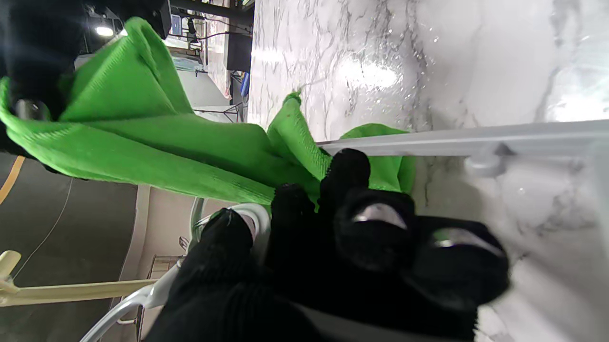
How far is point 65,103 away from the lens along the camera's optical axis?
0.493ft

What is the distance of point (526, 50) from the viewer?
5.80 inches

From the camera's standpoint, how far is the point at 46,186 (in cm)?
68.1

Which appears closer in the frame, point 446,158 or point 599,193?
point 599,193

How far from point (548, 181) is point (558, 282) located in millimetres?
55

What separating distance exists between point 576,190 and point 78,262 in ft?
2.500

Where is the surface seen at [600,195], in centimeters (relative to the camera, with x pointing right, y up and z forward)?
(14.4, -0.7, 12.1)

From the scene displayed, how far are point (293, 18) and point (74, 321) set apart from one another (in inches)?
26.23

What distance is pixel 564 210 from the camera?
0.134 meters

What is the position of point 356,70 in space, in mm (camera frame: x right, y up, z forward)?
(67, 129, 300)

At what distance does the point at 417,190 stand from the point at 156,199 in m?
0.719

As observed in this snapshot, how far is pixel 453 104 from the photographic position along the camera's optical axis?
0.625ft

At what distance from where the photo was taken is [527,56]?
0.147 metres

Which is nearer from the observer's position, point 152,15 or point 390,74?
point 152,15

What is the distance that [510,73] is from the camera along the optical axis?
0.155 metres

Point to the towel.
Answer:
(157, 143)

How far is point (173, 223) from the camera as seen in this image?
704 mm

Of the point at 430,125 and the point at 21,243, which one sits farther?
the point at 21,243
